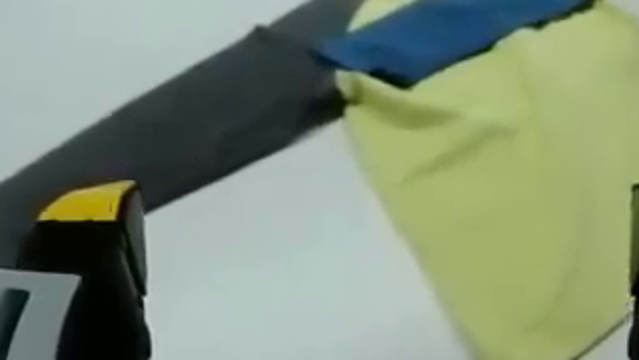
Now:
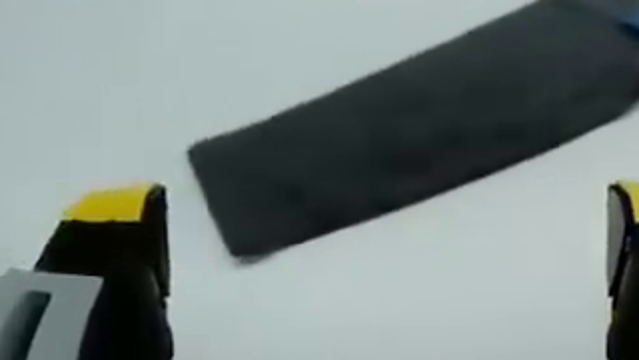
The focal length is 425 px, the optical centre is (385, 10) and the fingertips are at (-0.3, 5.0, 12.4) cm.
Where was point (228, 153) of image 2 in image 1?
out of view
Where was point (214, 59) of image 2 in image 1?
out of view
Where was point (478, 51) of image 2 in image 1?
[165, 96]
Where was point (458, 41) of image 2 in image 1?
[160, 87]
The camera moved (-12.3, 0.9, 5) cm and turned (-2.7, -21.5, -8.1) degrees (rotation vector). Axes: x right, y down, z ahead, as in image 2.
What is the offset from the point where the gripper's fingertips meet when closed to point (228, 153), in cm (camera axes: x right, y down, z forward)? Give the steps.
In image 1: out of view, so can't triangulate
Estimated depth ~ 23.0 cm
Right of the camera ~ -9.3 cm
Down from the camera ~ 8.4 cm
From the fingertips = (right, down, depth) - fingertips = (-9.3, 8.4, 23.0) - (-0.3, 5.0, 12.4) = (-9.0, 3.4, 10.6) cm
Between the fingers? no
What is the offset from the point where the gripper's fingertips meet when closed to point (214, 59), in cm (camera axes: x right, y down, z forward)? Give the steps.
In image 1: out of view, so can't triangulate
Estimated depth ~ 31.3 cm
Right of the camera ~ -13.4 cm
Down from the camera ~ 3.8 cm
From the fingertips = (right, down, depth) - fingertips = (-13.4, 3.8, 31.3) - (-0.3, 5.0, 12.4) = (-13.1, -1.2, 18.9) cm
Between the fingers? no
